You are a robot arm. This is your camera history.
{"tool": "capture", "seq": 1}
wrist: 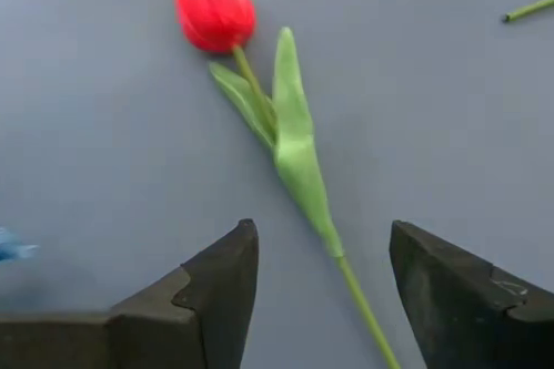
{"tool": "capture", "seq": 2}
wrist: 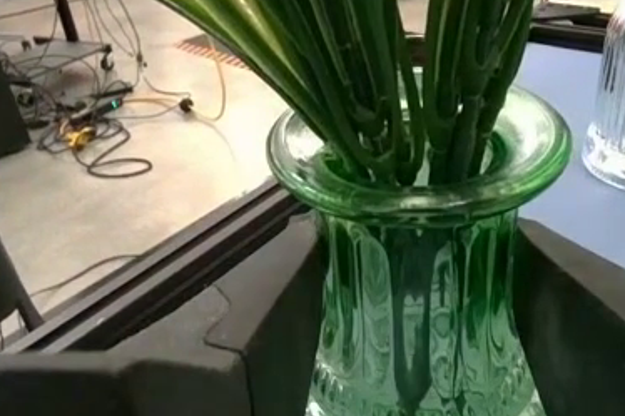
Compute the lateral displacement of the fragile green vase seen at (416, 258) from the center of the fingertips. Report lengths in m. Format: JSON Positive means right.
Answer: {"right_m": -0.002}
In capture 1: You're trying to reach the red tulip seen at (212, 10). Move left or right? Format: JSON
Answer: {"estimate": "left"}
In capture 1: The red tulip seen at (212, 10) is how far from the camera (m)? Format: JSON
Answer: {"estimate_m": 0.156}
